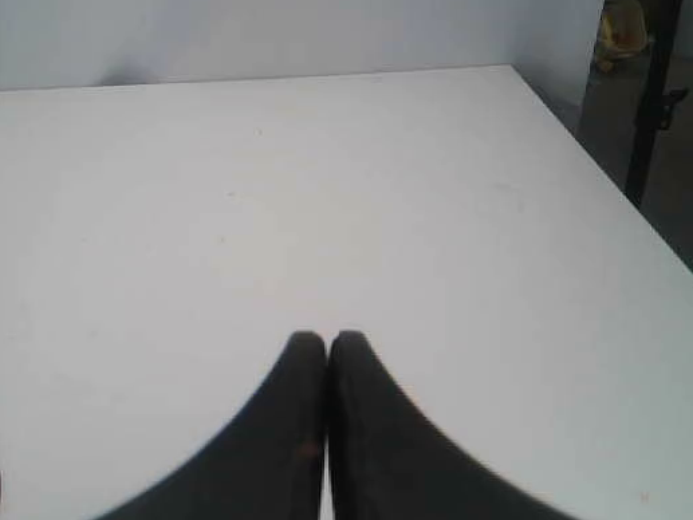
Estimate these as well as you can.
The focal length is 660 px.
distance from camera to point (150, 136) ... 59.3 centimetres
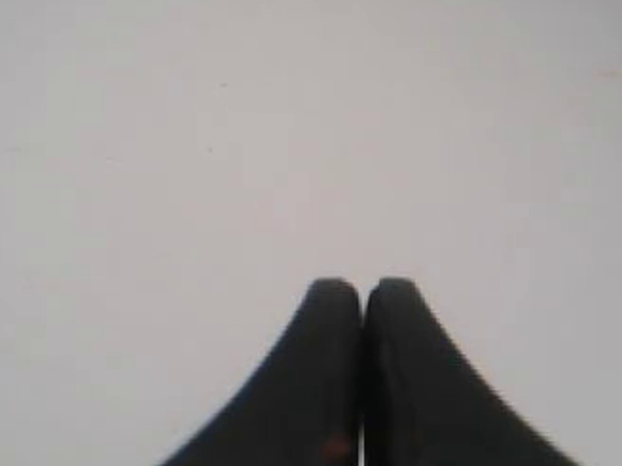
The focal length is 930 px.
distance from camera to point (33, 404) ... 35.0 centimetres
